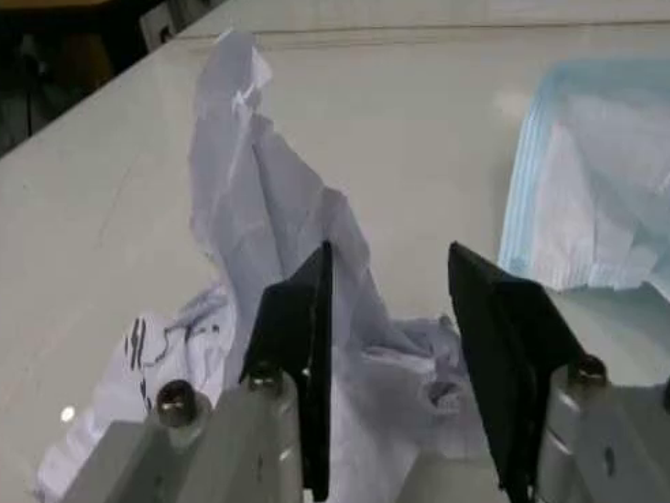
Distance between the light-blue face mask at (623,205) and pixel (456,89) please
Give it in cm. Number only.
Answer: 15.2
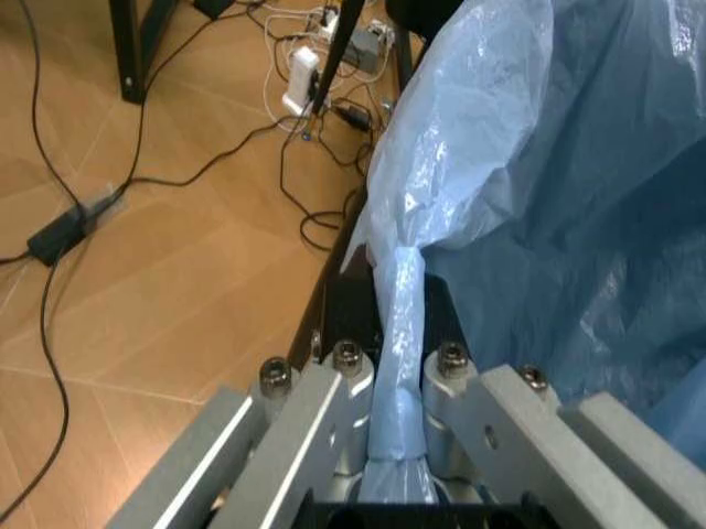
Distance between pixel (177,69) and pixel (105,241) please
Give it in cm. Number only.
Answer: 55.8
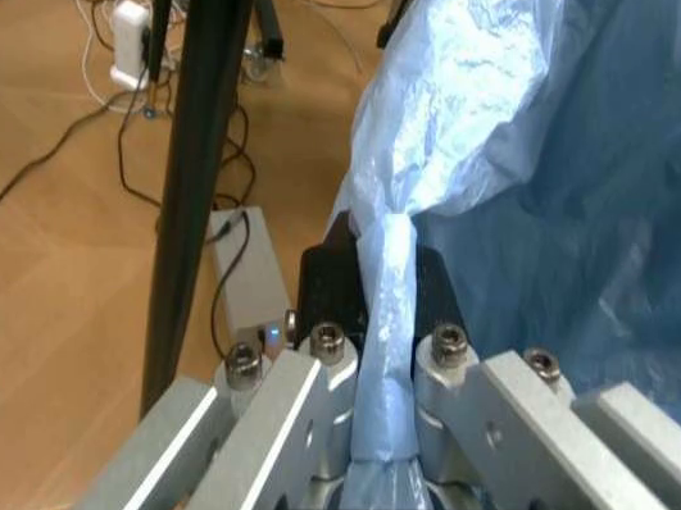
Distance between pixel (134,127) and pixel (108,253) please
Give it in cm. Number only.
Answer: 32.2
